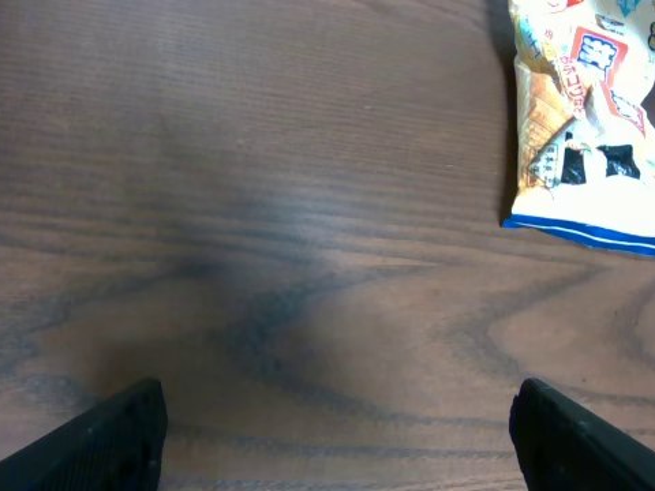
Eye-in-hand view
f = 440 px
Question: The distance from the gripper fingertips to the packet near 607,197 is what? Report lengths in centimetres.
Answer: 23.0 centimetres

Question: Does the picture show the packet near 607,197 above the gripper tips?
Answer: yes

